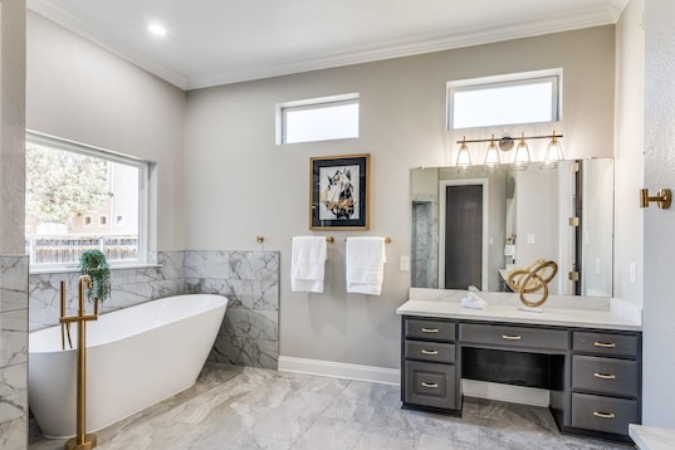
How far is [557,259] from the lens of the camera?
2.59m

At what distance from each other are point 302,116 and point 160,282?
2.08m

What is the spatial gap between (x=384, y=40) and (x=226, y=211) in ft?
6.93

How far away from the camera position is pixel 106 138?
3.09m

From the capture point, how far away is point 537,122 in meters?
2.69

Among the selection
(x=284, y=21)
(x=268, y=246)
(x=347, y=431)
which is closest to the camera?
(x=347, y=431)

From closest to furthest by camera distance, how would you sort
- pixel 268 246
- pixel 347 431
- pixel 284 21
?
pixel 347 431
pixel 284 21
pixel 268 246

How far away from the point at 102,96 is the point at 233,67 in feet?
3.63

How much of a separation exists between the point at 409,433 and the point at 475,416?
0.54 meters

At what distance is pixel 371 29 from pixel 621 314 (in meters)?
2.68

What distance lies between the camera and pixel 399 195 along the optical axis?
3.03 m

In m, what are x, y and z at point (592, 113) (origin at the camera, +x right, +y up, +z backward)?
(1.82, 0.79, -2.53)

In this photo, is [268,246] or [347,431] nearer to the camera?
[347,431]

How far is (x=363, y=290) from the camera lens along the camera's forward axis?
2951 millimetres

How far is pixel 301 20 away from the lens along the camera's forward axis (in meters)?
2.72

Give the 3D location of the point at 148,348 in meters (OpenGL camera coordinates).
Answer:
(-1.26, -0.83, -2.48)

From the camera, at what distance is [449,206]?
288cm

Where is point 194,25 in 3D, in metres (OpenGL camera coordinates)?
(-1.08, 1.50, -2.83)

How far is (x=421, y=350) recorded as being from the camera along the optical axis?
2463 millimetres

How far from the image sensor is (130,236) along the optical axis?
3.44m

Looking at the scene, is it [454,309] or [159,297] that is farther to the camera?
[159,297]

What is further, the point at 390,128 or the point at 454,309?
the point at 390,128

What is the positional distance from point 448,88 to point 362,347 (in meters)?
2.27
